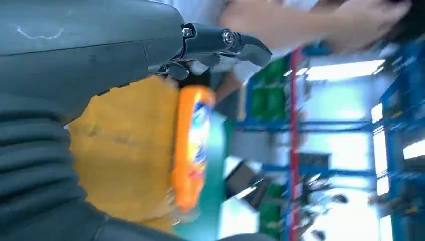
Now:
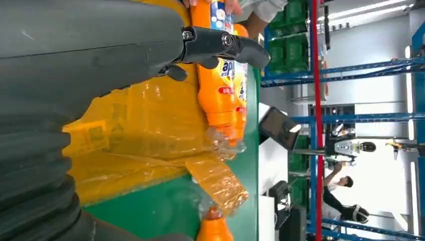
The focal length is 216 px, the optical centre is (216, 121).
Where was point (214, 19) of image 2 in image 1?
hidden
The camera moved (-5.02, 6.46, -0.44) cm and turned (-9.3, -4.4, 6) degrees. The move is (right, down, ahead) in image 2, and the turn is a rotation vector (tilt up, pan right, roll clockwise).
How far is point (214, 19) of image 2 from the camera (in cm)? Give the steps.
Match in image 1: hidden, so can't triangulate
Depth by eye ≈ 41.3 cm
